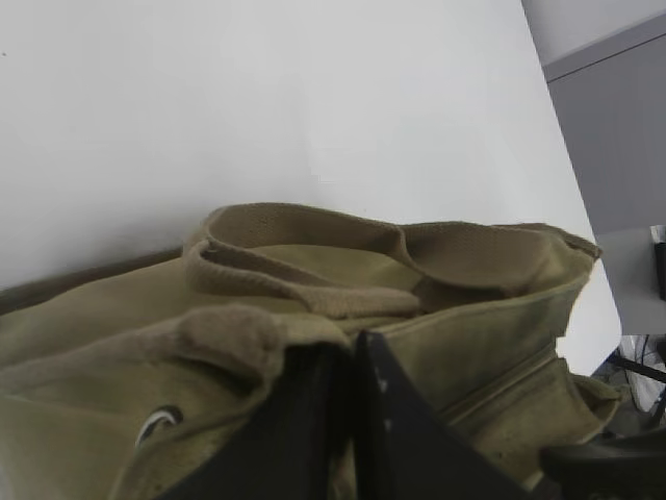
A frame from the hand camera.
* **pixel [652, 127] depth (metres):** 0.735
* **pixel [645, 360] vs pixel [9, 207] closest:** pixel [9, 207]
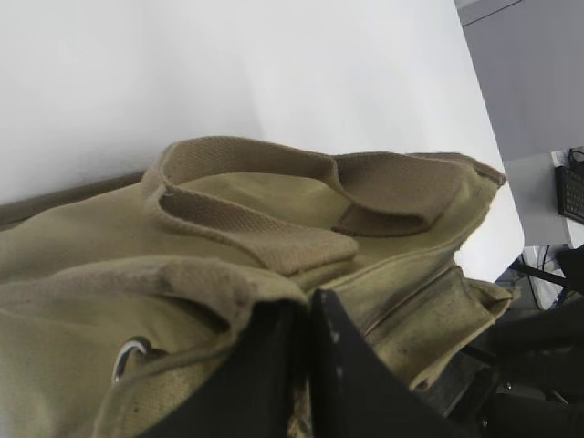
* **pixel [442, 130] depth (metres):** 0.473
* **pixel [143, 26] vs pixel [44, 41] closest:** pixel [44, 41]
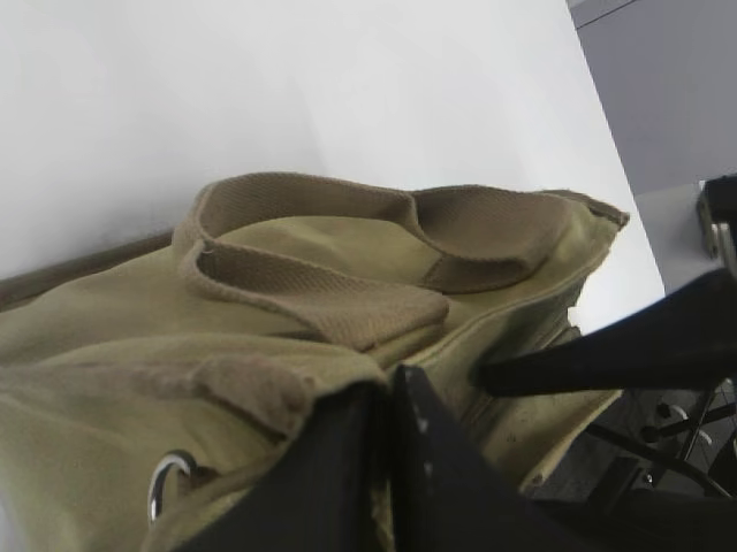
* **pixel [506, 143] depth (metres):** 0.436
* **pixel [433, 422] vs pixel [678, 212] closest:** pixel [433, 422]
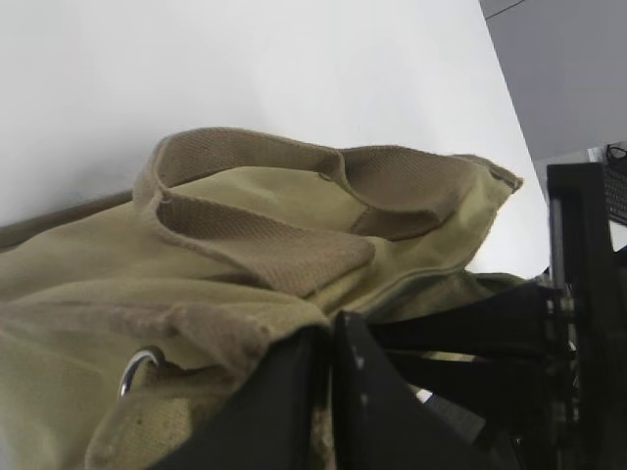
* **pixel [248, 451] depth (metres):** 0.064
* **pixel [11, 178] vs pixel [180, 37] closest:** pixel [11, 178]
